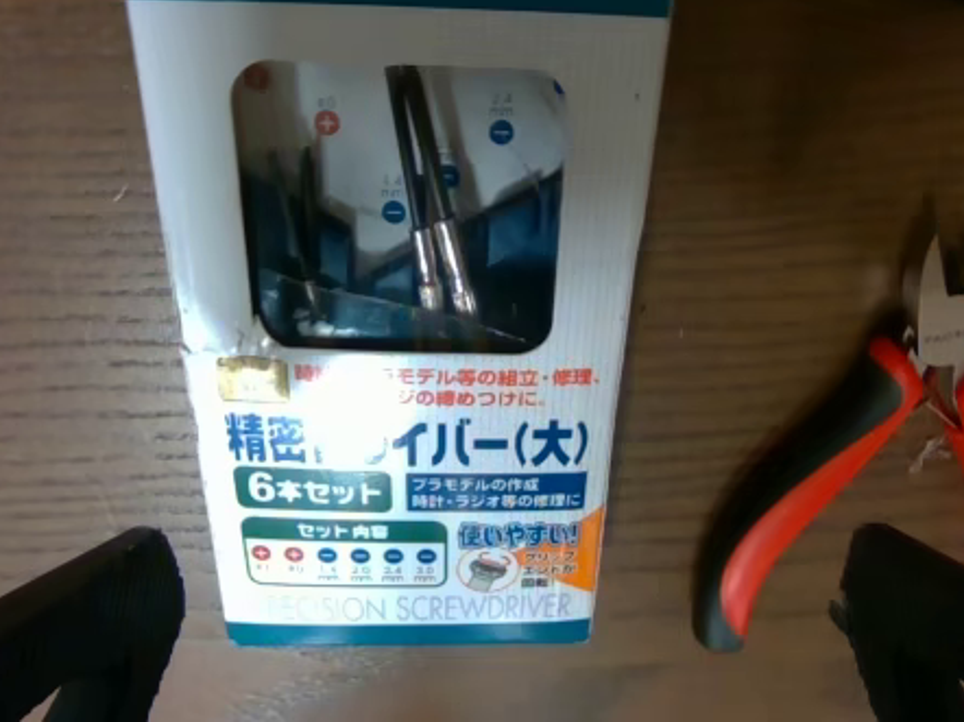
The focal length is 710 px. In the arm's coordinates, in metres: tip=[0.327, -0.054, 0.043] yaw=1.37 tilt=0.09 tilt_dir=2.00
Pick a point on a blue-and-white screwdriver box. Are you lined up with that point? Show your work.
Blue-and-white screwdriver box: at (404, 461)
Going straight down, the gripper lands at: (483, 453)
Error right in the image ≈ -0.014 m
Error up in the image ≈ -0.002 m
Image right, in the arm's axes = (cos(yaw), sin(yaw)) = (cos(1.37), sin(1.37)) = (0.199, 0.980)
Image up, in the arm's axes = (-sin(yaw), cos(yaw)) = (-0.980, 0.199)
Move = error right × image right + error up × image up = -0.014 × (0.199, 0.980) + (-0.002) × (-0.980, 0.199) = (-0.001, -0.014) m
Goal = tip + move = (0.327, -0.054) + (-0.001, -0.014) = (0.326, -0.068) m
Length of the move = √((-0.001)² + (-0.014)²) = 0.014 m
Lined up (within 0.02 m)? 0.014 < 0.02, so yes
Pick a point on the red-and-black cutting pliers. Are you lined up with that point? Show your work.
Red-and-black cutting pliers: at (797, 478)
Going straight down, the gripper lands at: (483, 453)
Error right in the image ≈ 0.067 m
Error up in the image ≈ -0.016 m
Image right, in the arm's axes = (cos(yaw), sin(yaw)) = (cos(1.37), sin(1.37)) = (0.199, 0.980)
Image up, in the arm's axes = (-sin(yaw), cos(yaw)) = (-0.980, 0.199)
Move = error right × image right + error up × image up = 0.067 × (0.199, 0.980) + (-0.016) × (-0.980, 0.199) = (0.029, 0.062) m
Goal = tip + move = (0.327, -0.054) + (0.029, 0.062) = (0.356, 0.008) m
Length of the move = √(0.029² + 0.062²) = 0.068 m
Lined up (within 0.02 m)? 0.068 ≥ 0.02, so no
